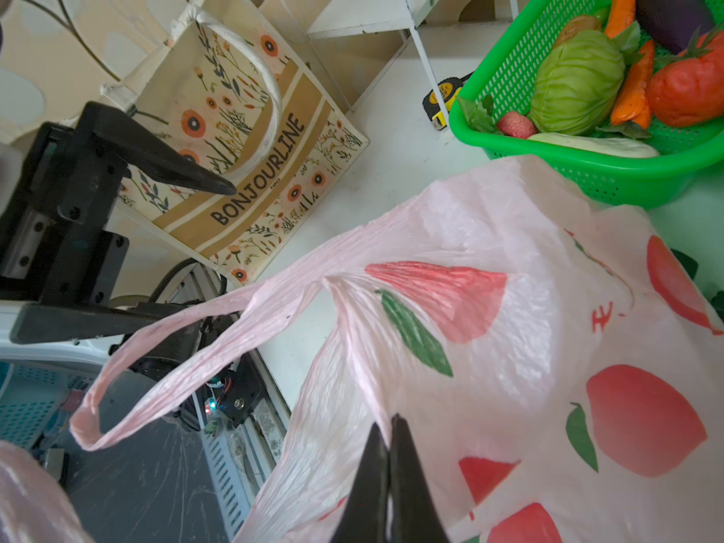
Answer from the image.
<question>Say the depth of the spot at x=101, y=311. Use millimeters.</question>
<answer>Approx. 197 mm</answer>
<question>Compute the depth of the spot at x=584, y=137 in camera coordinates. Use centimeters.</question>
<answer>Approx. 29.4 cm</answer>
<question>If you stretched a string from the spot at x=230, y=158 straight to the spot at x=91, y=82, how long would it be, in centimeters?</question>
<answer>Approx. 29.1 cm</answer>
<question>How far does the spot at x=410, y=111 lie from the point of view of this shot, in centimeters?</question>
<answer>Approx. 56.5 cm</answer>
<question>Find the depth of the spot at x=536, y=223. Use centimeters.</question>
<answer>Approx. 13.4 cm</answer>
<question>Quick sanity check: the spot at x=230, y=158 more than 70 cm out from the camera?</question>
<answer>No</answer>
